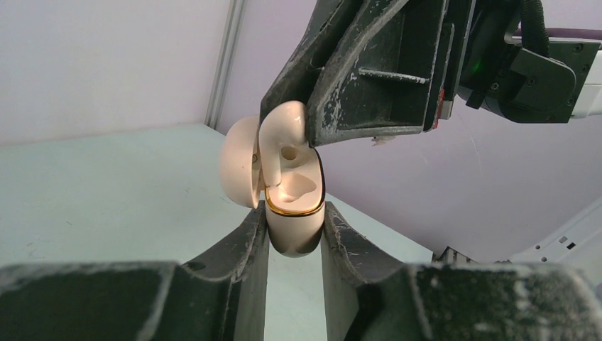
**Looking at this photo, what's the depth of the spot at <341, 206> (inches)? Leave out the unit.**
28.1

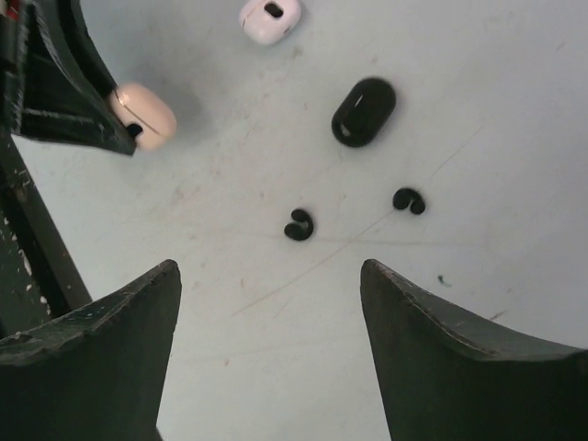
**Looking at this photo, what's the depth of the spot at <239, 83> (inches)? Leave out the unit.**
14.2

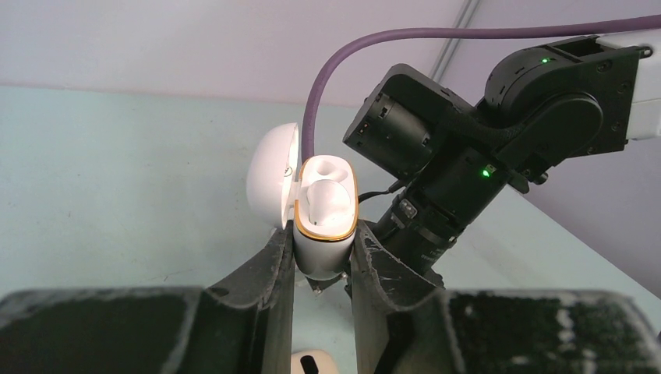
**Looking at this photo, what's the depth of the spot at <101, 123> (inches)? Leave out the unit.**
18.9

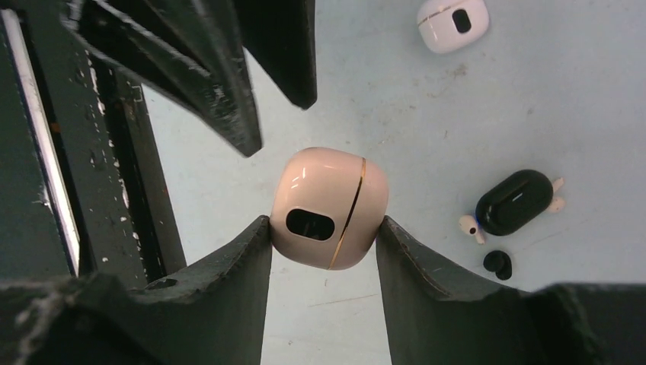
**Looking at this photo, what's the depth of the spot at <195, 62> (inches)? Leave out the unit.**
4.9

